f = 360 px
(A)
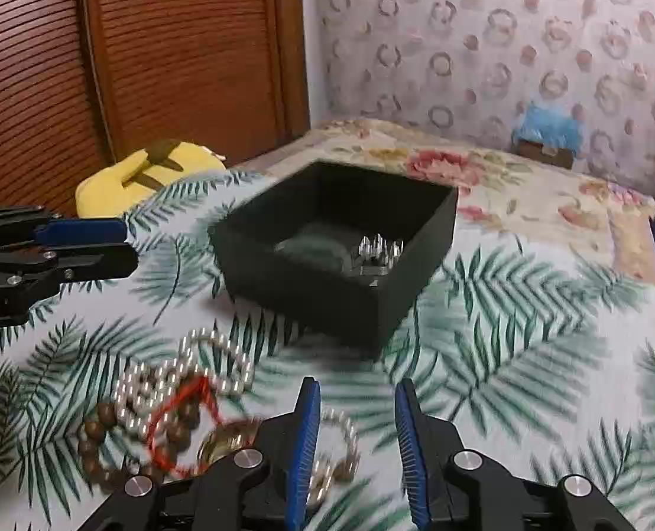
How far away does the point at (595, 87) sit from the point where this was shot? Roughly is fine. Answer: 136 centimeters
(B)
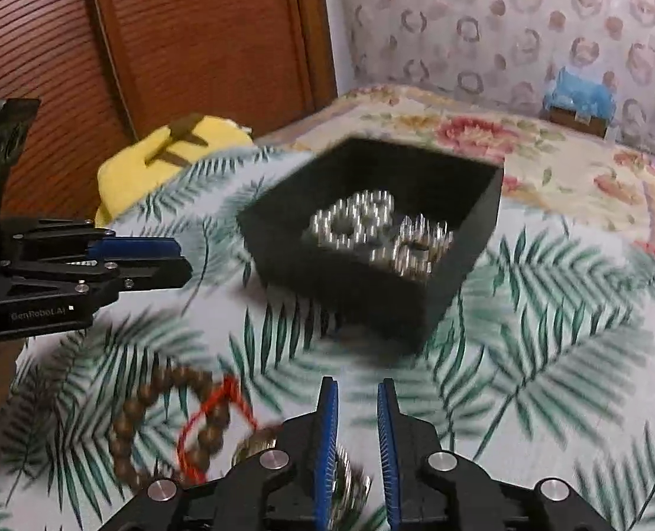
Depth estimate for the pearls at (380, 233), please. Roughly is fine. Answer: 26 centimeters
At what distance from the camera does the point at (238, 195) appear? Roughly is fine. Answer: 36 centimeters
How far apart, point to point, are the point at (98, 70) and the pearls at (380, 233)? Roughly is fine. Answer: 91 centimeters
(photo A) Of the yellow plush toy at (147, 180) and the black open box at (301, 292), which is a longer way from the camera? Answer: the yellow plush toy
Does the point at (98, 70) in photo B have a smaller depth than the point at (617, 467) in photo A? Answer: no
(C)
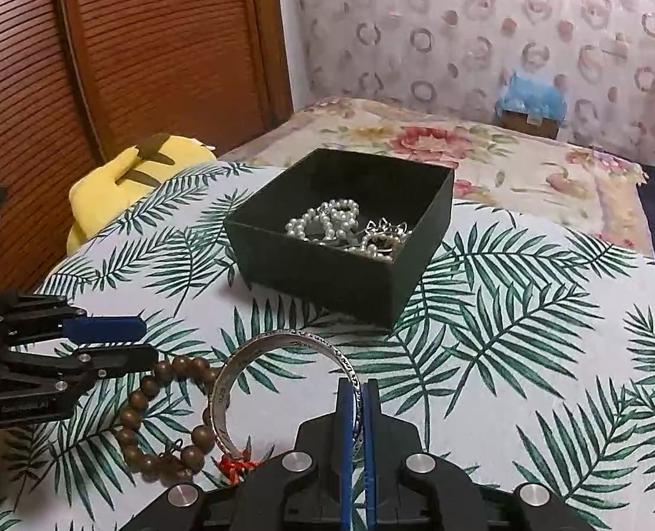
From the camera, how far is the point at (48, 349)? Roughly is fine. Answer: 26 centimeters
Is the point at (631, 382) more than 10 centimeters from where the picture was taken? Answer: yes
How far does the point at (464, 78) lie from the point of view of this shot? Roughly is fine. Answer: 176 centimeters
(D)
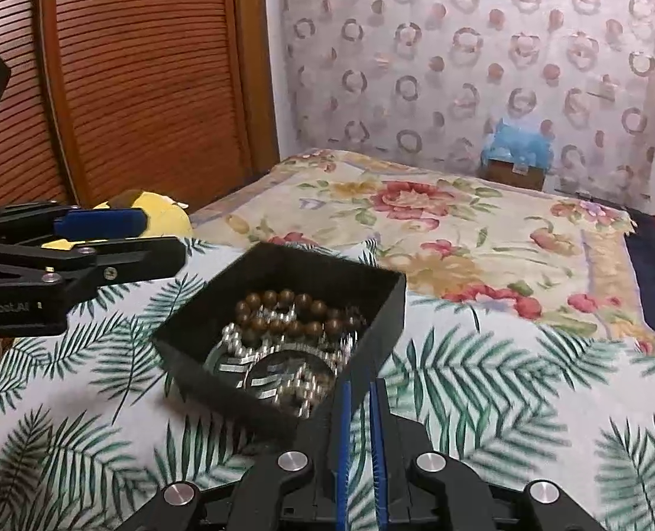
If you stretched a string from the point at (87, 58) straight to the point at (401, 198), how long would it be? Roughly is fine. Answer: 105 centimeters
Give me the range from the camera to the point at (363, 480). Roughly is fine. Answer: 18 centimeters
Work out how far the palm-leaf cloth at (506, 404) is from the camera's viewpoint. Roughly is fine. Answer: 21 centimeters
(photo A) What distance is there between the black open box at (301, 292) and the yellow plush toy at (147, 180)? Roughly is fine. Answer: 64 centimeters
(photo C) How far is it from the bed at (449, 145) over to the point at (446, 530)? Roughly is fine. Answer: 122 centimeters
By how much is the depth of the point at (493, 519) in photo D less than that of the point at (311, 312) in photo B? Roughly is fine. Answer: 17 centimeters
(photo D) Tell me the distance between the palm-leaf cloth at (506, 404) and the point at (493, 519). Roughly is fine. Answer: 18 centimeters
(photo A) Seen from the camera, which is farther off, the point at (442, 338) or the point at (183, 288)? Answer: the point at (183, 288)
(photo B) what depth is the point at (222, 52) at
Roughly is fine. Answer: 96 centimeters
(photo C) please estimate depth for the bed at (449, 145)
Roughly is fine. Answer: 112 centimeters
